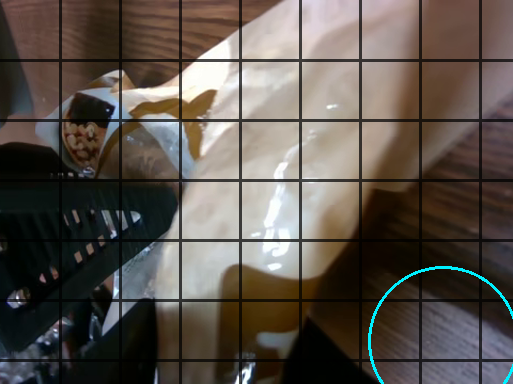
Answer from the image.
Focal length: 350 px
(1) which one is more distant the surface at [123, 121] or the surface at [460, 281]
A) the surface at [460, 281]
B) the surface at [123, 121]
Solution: B)
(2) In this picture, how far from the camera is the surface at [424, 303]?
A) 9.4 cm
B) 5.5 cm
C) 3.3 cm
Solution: A)
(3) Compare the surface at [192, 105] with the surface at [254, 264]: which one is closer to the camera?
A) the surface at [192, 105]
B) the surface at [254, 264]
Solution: B)
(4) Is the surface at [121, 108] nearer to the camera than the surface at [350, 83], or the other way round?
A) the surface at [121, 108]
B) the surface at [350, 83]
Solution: B)
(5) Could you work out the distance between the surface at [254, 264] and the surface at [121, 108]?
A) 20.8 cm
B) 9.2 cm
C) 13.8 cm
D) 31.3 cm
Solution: B)
